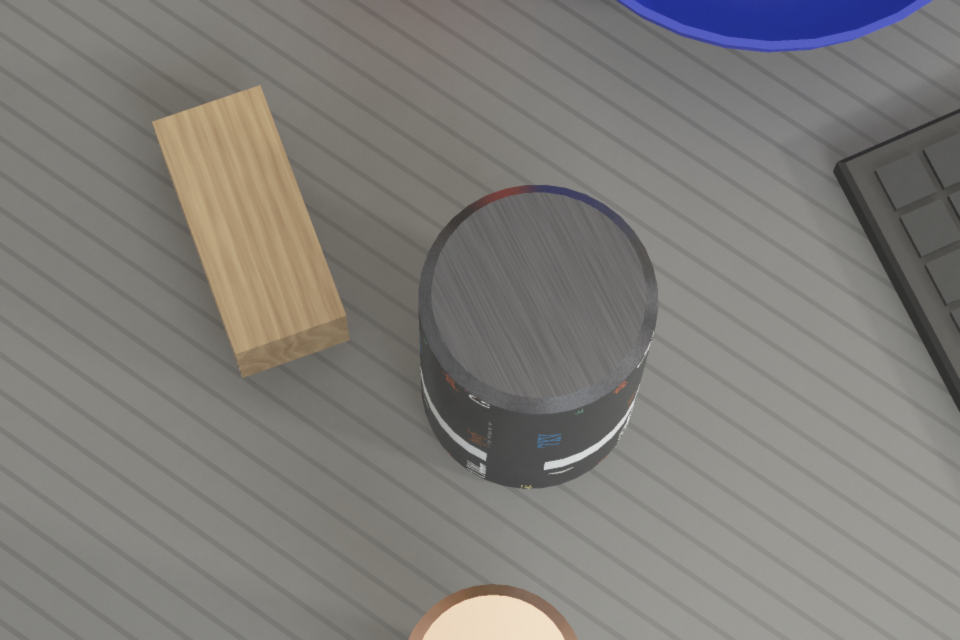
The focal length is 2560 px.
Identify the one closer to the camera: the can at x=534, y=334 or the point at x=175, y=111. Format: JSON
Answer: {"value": "can at x=534, y=334"}
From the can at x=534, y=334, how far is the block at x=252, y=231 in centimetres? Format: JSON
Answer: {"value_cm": 13.7}
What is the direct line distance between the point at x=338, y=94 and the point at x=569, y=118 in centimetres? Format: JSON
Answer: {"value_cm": 8.3}
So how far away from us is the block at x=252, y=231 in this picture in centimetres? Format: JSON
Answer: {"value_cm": 87.3}
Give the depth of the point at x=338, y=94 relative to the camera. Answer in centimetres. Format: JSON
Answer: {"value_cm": 92.0}
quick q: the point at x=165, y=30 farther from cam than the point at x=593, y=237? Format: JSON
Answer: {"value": true}
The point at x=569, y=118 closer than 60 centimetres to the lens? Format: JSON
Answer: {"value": false}
